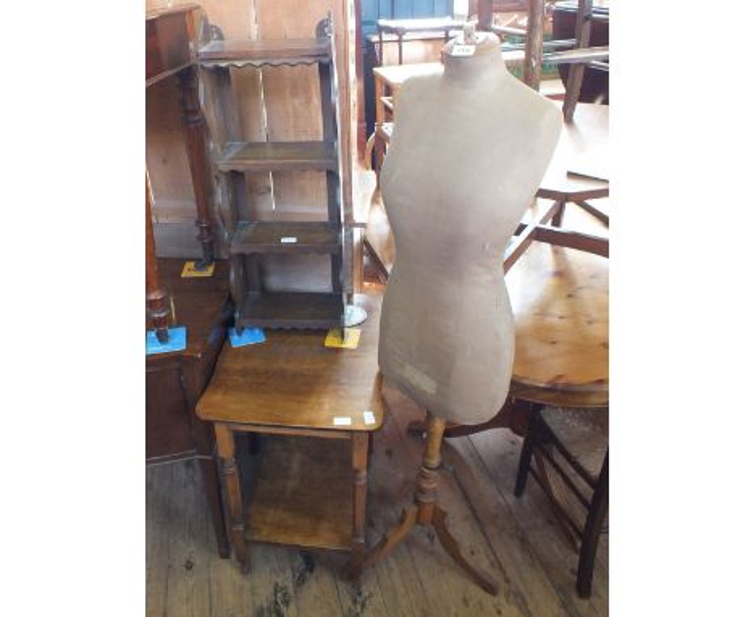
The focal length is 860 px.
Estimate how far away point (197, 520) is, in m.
2.614
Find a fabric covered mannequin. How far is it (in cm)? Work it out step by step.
Pixel: (459, 226)
Endpoints: (440, 417), (478, 33)
Size in the image = √((478 - 440)² + (417 - 33)²) = 386 px
Physical size ≈ 79.6 cm
Depth = focal length · physical size / size in the image = 860 · 79.6 / 386 = 177.3 cm
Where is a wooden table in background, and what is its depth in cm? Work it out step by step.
Pixel: (288, 415)
Endpoints: (294, 545), (304, 331)
Size in the image = √((304 - 294)² + (545 - 331)²) = 214 px
Physical size ≈ 56.4 cm
Depth = focal length · physical size / size in the image = 860 · 56.4 / 214 = 226.7 cm
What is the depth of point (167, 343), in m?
2.153
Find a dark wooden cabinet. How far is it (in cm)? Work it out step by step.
Pixel: (188, 378)
Endpoints: (181, 262), (220, 553)
Size in the image = √((220 - 181)² + (553 - 262)²) = 294 px
Physical size ≈ 75.9 cm
Depth = focal length · physical size / size in the image = 860 · 75.9 / 294 = 222.0 cm
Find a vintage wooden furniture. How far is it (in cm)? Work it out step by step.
Pixel: (280, 160)
Endpoints: (264, 41), (293, 325)
Size in the image = √((293 - 264)² + (325 - 41)²) = 285 px
Physical size ≈ 73.4 cm
Depth = focal length · physical size / size in the image = 860 · 73.4 / 285 = 221.5 cm
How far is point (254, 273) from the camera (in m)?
2.428
